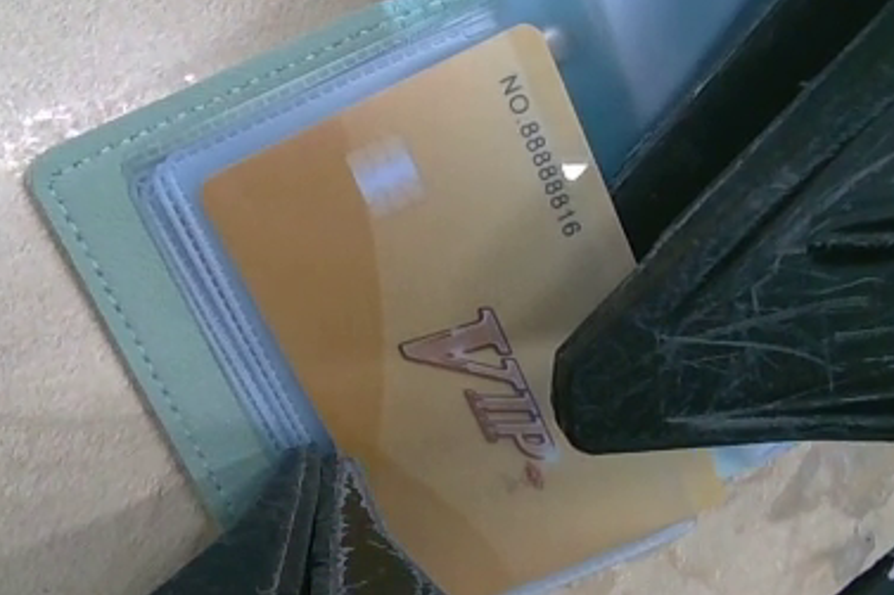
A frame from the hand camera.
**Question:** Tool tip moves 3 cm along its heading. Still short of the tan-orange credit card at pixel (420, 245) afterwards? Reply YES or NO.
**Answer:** NO

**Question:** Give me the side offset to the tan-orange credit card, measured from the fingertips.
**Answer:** Looks like 1.6 cm to the right.

